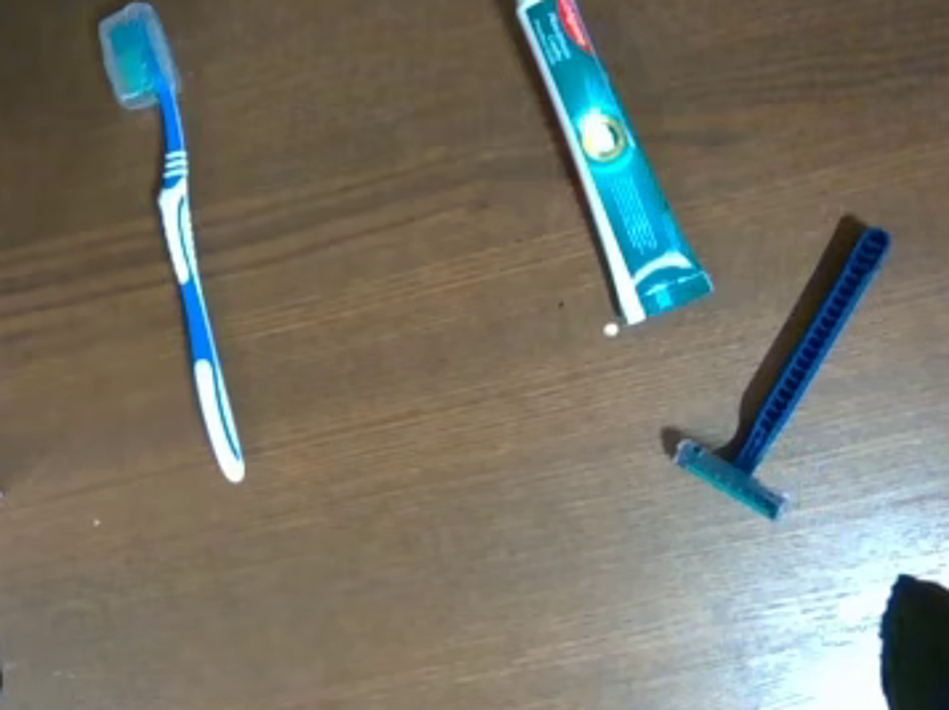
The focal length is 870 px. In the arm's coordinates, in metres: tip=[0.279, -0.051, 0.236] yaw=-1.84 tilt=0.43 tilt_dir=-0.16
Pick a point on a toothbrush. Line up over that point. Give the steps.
Toothbrush: at (134, 38)
Where the gripper would land: (442, 414)
Gap right in the picture ≈ -0.121 m
Gap up in the picture ≈ 0.146 m
Picture right, in the arm's axes = (cos(yaw), sin(yaw)) = (cos(-1.84), sin(-1.84)) = (-0.266, -0.964)
Picture up, in the arm's axes = (-sin(yaw), cos(yaw)) = (0.964, -0.266)
Move = gap right × picture right + gap up × picture up = -0.121 × (-0.266, -0.964) + 0.146 × (0.964, -0.266) = (0.173, 0.078) m
Goal = tip + move = (0.279, -0.051) + (0.173, 0.078) = (0.452, 0.027) m
Length of the move = √(0.173² + 0.078²) = 0.190 m
Lined up before the move (within 0.02 m)? 0.190 ≥ 0.02, so no
